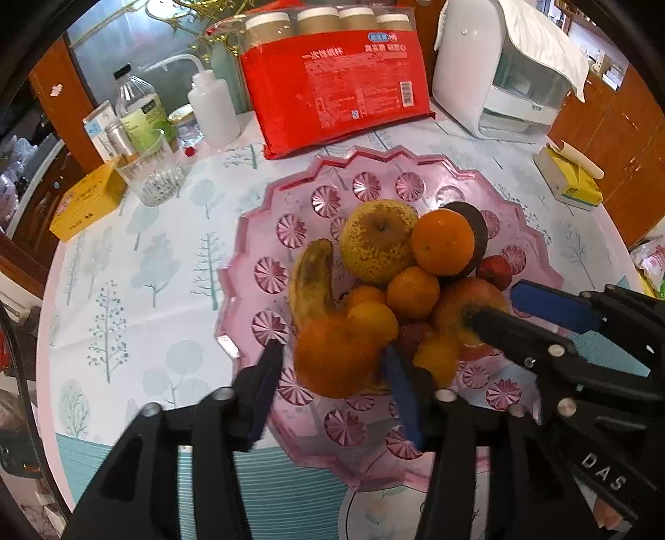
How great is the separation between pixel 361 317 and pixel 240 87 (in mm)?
489

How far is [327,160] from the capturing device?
0.208 meters

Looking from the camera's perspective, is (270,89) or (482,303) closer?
(482,303)

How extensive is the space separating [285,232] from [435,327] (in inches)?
5.47

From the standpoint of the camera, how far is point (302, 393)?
15.5cm

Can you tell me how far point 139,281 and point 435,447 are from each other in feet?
1.045

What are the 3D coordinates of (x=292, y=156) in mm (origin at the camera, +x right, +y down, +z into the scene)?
(-52, -171, 318)

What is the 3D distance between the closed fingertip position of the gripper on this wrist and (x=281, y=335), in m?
0.058

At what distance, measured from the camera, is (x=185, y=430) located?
62 millimetres

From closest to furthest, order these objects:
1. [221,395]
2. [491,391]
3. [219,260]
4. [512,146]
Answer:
1. [221,395]
2. [491,391]
3. [219,260]
4. [512,146]

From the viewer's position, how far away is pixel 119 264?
0.831 ft

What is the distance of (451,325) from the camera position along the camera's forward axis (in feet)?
0.537

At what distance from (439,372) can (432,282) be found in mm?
63

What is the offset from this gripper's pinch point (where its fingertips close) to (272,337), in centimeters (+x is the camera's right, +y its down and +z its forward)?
(-4.0, 0.4, 4.2)

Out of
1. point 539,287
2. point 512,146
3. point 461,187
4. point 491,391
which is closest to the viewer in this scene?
point 539,287

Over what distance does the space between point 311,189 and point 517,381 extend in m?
0.235

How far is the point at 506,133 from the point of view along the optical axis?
34.1 cm

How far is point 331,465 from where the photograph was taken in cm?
11.5

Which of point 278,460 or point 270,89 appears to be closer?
point 278,460

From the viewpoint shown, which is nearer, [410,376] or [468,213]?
[410,376]

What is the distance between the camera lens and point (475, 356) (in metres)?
0.162

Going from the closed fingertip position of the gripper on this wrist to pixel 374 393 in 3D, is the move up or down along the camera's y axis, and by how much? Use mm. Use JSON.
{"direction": "down", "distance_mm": 44}

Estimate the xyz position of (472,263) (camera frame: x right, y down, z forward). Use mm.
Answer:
(113, -14, 182)

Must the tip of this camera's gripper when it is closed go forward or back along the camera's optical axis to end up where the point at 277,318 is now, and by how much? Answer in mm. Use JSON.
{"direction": "forward", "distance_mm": 52}

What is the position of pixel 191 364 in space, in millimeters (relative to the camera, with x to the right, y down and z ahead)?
(-130, 77, 205)

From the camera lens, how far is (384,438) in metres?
0.141

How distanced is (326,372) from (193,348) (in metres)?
0.175
